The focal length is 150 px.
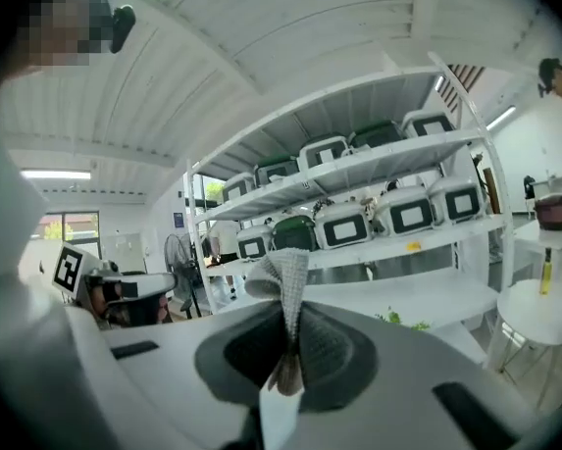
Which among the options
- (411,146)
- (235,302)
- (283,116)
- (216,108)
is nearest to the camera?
(411,146)

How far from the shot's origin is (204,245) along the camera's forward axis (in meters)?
4.271

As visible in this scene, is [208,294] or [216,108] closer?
[208,294]

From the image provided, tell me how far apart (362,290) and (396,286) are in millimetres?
261

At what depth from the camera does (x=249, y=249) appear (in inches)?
42.62

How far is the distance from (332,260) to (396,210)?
43.6cm

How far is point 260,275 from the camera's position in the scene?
107 millimetres

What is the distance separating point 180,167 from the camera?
2281 mm

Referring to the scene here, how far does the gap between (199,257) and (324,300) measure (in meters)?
1.025

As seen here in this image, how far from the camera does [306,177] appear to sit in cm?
69.1

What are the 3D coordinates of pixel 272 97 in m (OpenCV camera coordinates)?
(-0.121, -1.477, 1.412)

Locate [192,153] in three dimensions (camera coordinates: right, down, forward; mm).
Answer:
(-1441, -1159, 2097)

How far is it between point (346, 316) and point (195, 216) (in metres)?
1.297

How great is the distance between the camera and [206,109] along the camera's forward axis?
155.2 cm

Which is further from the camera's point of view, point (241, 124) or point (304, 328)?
point (241, 124)

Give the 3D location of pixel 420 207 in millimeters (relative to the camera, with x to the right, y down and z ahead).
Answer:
(731, -97, 593)

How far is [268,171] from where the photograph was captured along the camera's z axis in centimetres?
91.3

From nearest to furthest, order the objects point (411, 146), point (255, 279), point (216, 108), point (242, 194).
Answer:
point (255, 279) → point (411, 146) → point (242, 194) → point (216, 108)

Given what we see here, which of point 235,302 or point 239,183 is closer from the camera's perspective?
point 239,183

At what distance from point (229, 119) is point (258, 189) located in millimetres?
1556

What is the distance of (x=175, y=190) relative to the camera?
4036 mm

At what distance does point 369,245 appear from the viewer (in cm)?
64.7

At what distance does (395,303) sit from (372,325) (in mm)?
974
